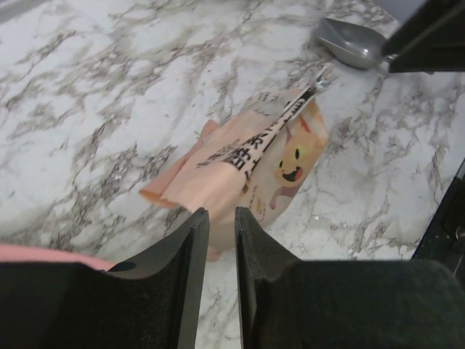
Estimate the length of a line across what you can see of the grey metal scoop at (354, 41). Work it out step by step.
Actual size ≈ 7.8 cm
Opposite edges: (347, 64), (360, 25)
Size in the image = √((360 − 347)² + (64 − 25)²) = 41 px
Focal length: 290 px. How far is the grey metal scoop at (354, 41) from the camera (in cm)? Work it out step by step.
Distance = focal length × actual size / size in the image = 290 × 7.8 / 41 = 55.2 cm
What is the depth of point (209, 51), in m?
0.49
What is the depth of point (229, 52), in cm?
49.4
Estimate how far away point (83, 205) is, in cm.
36.8
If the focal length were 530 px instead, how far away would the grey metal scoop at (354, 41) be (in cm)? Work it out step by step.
Distance = focal length × actual size / size in the image = 530 × 7.8 / 41 = 100.8 cm
